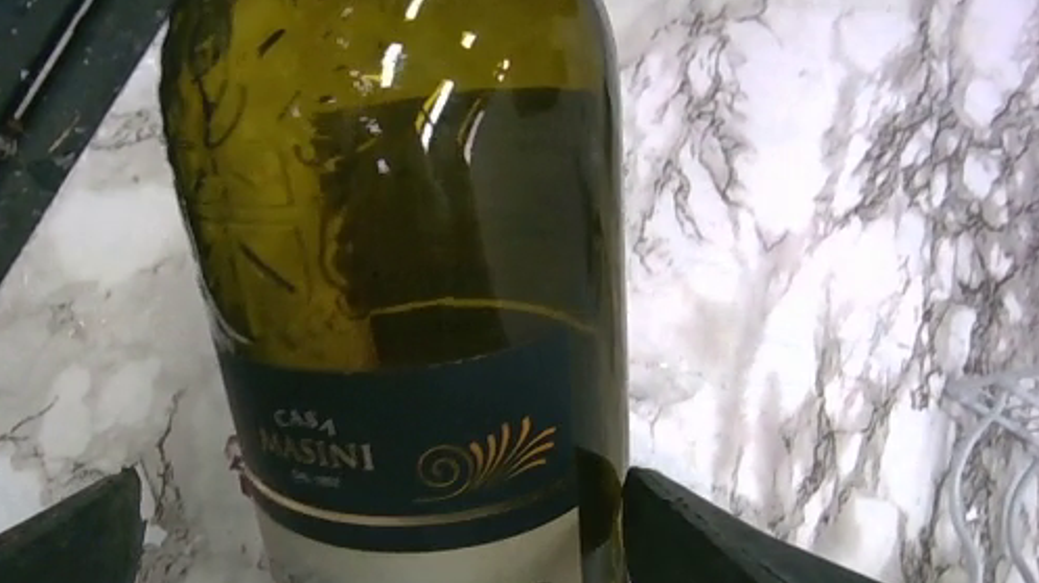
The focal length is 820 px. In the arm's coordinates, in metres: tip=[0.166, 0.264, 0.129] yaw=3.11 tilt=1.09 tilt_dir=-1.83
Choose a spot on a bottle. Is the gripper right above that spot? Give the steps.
Bottle: pixel (391, 67)
Going straight down, the gripper lands at: (377, 493)
Gap right in the picture ~ -0.016 m
Gap up in the picture ~ 0.053 m
Picture right, in the arm's axes = (cos(yaw), sin(yaw)) = (cos(3.11), sin(3.11)) = (-1.000, 0.032)
Picture up, in the arm's axes = (-sin(yaw), cos(yaw)) = (-0.032, -1.000)
Move = gap right * picture right + gap up * picture up = -0.016 * (-1.000, 0.032) + 0.053 * (-0.032, -1.000) = (0.014, -0.054) m
New position = tip + move = (0.166, 0.264) + (0.014, -0.054) = (0.180, 0.210) m
Distance to move = sqrt(0.014**2 + (-0.054)**2) = 0.056 m
Lined up (within 0.02 m)? 0.056 >= 0.02, so no
